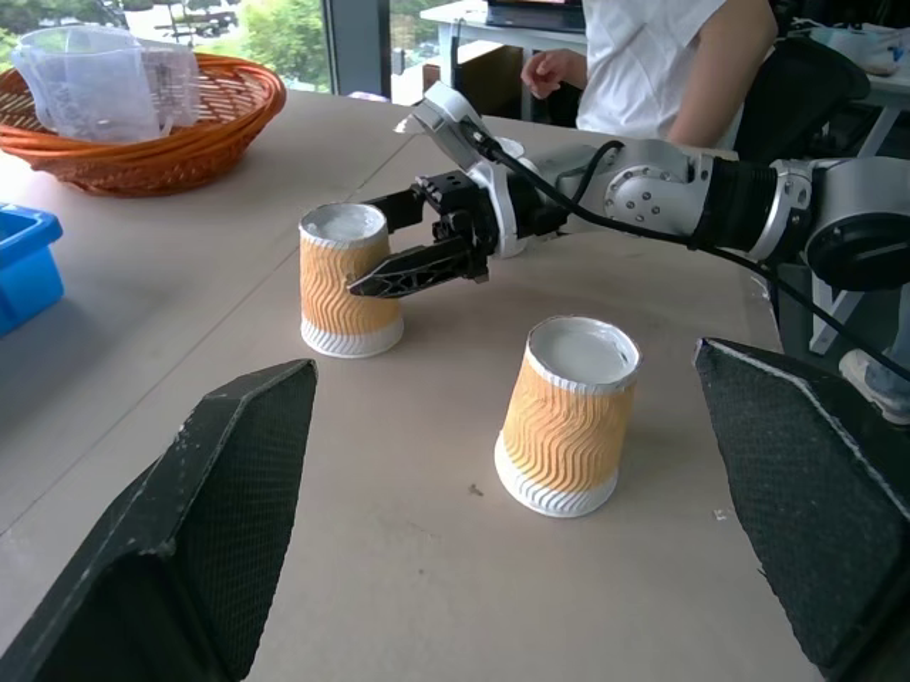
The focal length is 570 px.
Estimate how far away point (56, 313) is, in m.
0.398
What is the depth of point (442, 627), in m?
0.244
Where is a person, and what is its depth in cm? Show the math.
Pixel: (649, 56)
Edges: (522, 74), (757, 74)
Size in pixels = 757 - 522 = 235 px
Real size ≈ 36.6 cm
Distance = focal length * real size / size in pixels = 570 * 36.6 / 235 = 88.8 cm
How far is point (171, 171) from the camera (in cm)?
53.9
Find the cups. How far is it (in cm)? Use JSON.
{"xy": [563, 414], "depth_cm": 26.2}
